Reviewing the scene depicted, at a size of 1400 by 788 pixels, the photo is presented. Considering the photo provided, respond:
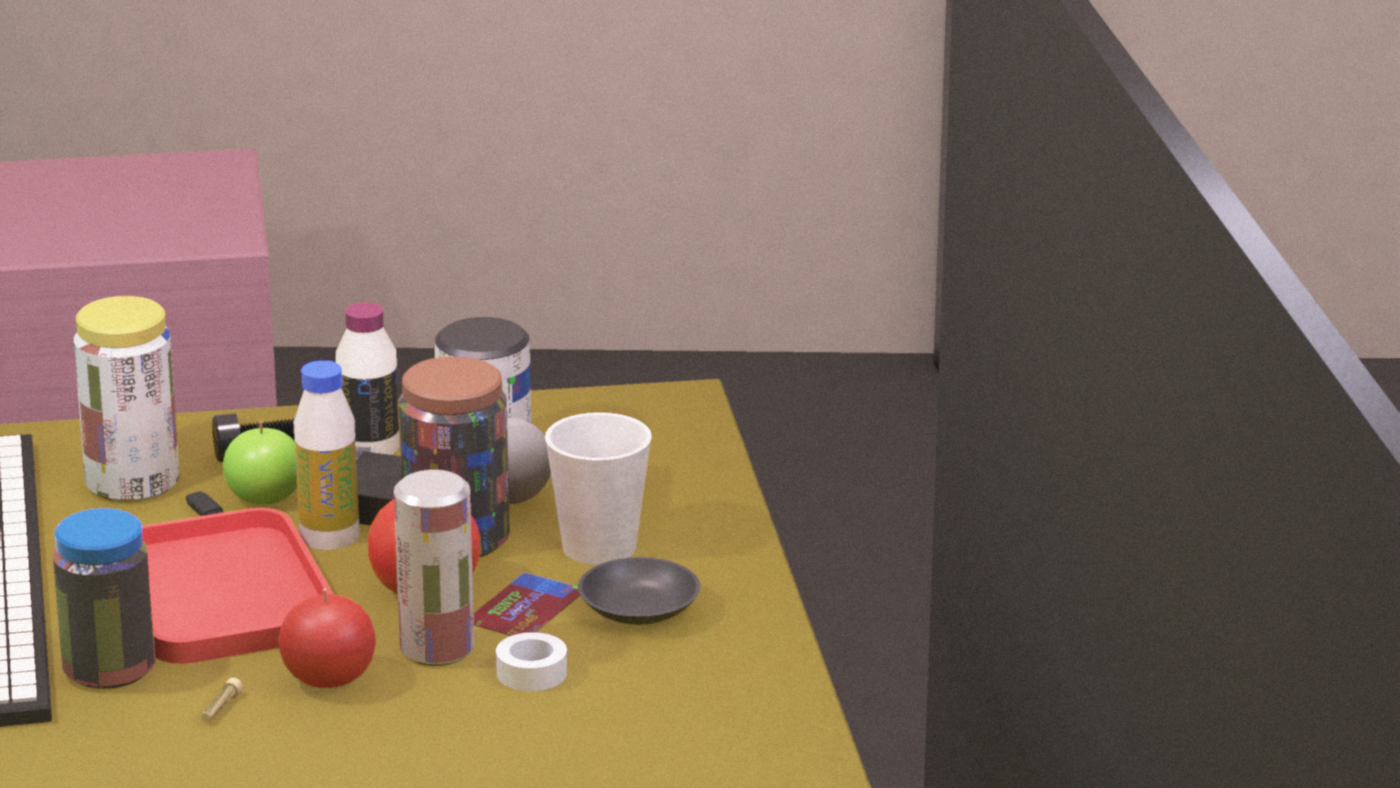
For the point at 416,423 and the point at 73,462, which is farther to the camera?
the point at 73,462

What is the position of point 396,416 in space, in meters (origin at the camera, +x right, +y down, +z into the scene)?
(-0.242, 0.018, 2.844)

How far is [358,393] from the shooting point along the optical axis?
110.90 inches

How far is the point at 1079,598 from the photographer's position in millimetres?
2581

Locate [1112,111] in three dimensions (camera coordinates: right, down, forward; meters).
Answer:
(0.278, -0.190, 2.404)

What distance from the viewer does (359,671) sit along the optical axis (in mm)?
2502

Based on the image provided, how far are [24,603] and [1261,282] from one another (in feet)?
3.227

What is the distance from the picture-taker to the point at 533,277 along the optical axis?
517.6 cm

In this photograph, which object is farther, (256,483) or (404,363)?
(404,363)

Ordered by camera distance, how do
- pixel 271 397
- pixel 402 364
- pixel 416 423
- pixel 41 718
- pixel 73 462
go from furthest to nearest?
pixel 402 364
pixel 271 397
pixel 73 462
pixel 416 423
pixel 41 718

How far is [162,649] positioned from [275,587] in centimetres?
12.5

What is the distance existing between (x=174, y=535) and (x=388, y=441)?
0.213 m

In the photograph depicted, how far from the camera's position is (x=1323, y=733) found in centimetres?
203.0

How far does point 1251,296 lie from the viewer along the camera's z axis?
211.5 centimetres

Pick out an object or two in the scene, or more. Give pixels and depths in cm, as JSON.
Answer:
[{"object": "can", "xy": [434, 567], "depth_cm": 250.8}]

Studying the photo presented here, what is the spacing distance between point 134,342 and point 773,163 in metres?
2.455

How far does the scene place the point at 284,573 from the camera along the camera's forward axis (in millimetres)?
2664

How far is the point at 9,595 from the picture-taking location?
2605 mm
